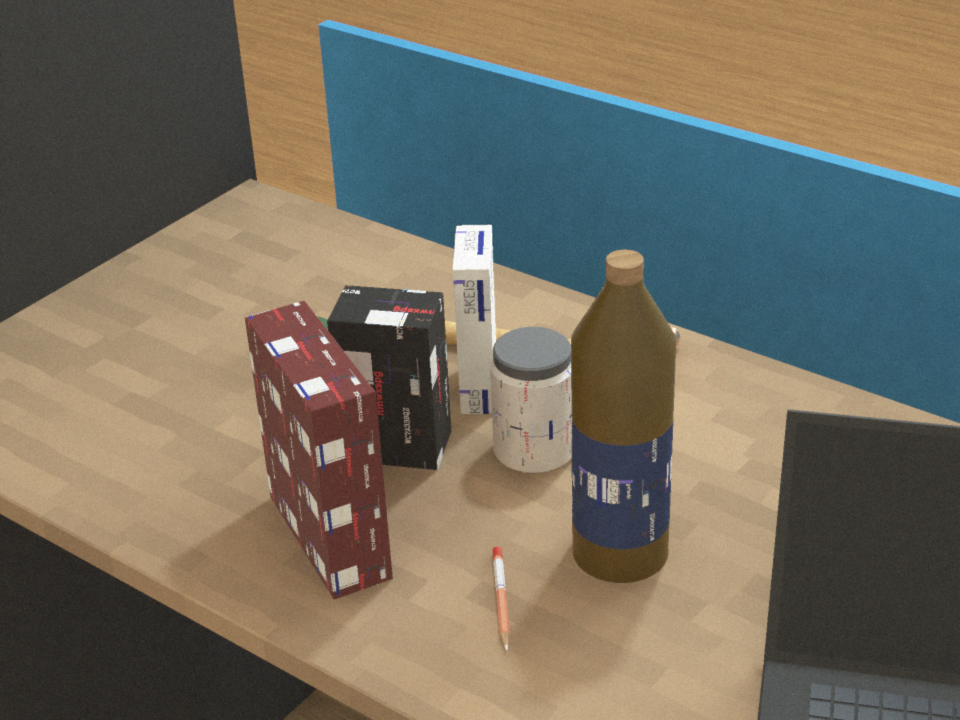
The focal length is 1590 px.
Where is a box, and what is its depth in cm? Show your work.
Pixel: (321, 447)
Endpoints: (302, 301), (344, 595)
Apparent size = √((344 - 302)² + (595 - 301)²) = 297 px
Real size ≈ 26.6 cm
Distance = focal length × real size / apparent size = 1590 × 26.6 / 297 = 142.4 cm
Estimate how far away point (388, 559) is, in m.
1.42
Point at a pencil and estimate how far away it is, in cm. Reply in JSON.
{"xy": [501, 595], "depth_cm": 140.2}
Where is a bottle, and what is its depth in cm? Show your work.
Pixel: (622, 428)
Endpoints: (571, 416), (673, 416)
Apparent size = 673 - 571 = 102 px
Real size ≈ 8.6 cm
Distance = focal length × real size / apparent size = 1590 × 8.6 / 102 = 134.1 cm
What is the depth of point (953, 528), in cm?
127.8
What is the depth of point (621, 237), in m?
1.99
